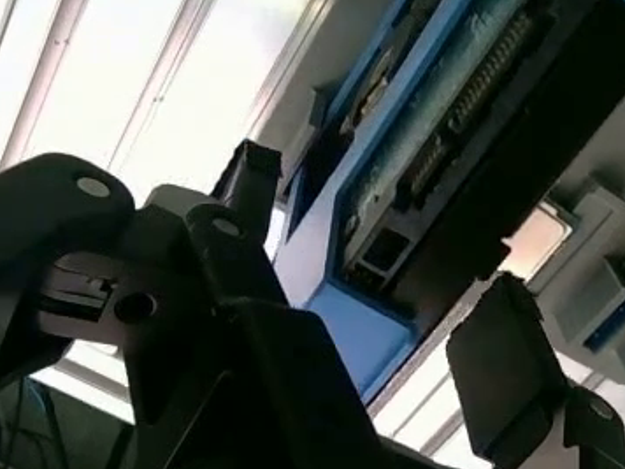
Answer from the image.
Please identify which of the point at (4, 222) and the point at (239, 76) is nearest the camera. The point at (4, 222).
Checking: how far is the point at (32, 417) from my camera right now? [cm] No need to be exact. 140cm.
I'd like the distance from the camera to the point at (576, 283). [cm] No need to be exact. 29cm.
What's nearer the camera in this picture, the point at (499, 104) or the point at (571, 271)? The point at (499, 104).
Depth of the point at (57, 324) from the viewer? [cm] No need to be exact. 10cm.
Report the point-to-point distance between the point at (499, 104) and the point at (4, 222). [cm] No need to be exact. 8cm.
